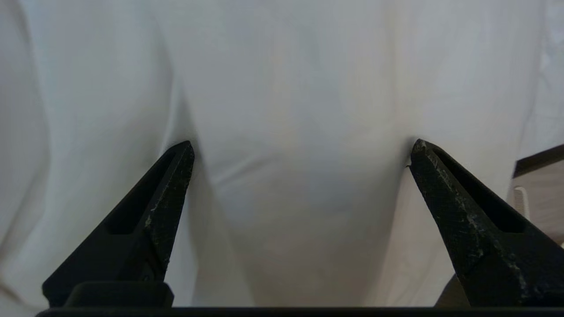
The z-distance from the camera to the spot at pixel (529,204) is 0.434 m.
